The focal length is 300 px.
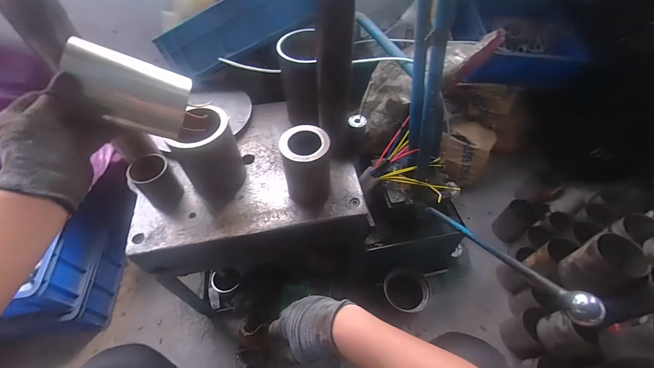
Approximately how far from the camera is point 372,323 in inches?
15.50

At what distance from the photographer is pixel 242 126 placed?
72.6 cm

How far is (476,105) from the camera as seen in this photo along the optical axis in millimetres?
1065

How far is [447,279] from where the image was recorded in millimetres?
956

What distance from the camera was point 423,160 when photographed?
25.99 inches

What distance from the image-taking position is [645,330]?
1.734 ft

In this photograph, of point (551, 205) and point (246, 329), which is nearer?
point (246, 329)

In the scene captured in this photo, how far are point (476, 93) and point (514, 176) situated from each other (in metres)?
0.40

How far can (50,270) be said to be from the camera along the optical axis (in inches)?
27.65

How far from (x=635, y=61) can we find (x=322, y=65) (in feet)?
3.64

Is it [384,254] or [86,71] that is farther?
[384,254]

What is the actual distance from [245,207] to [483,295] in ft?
2.50

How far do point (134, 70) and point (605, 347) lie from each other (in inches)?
38.19

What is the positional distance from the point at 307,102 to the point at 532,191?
0.93m

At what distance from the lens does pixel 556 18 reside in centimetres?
105.9

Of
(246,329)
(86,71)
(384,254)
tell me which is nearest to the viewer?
(86,71)

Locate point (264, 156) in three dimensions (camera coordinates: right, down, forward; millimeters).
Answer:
(-143, -64, 685)

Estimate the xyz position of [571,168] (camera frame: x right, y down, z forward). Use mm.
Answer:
(940, -58, 1150)

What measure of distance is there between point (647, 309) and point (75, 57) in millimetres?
976

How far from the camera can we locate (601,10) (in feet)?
3.50

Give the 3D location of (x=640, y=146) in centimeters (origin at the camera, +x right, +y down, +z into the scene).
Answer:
(98.5, -11.6, 94.1)

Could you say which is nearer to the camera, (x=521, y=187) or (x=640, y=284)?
(x=640, y=284)

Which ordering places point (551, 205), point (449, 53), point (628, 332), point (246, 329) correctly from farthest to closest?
1. point (551, 205)
2. point (246, 329)
3. point (449, 53)
4. point (628, 332)
